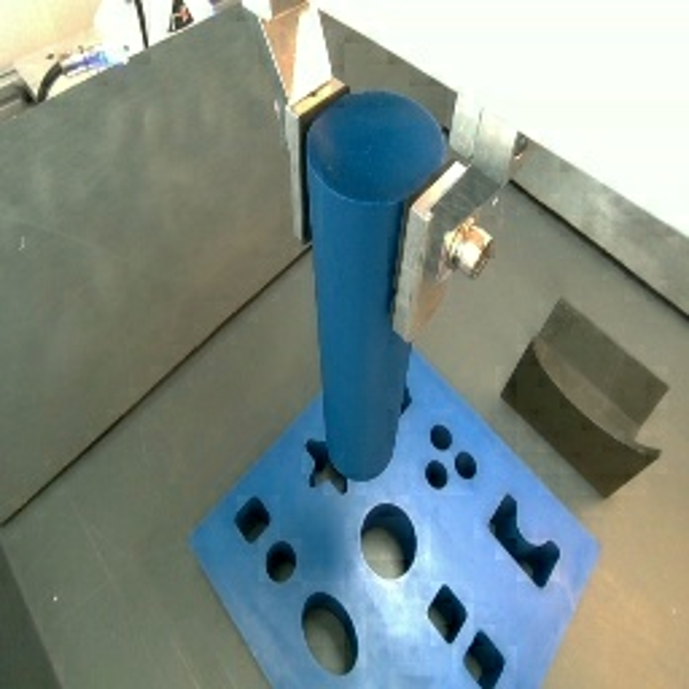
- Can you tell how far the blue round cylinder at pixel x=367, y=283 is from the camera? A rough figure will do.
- Approx. 5 inches
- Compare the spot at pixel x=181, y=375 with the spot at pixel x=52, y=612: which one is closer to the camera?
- The spot at pixel x=52, y=612
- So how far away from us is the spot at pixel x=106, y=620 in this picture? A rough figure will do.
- Approx. 13 inches
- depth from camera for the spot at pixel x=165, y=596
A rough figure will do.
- Approx. 13 inches
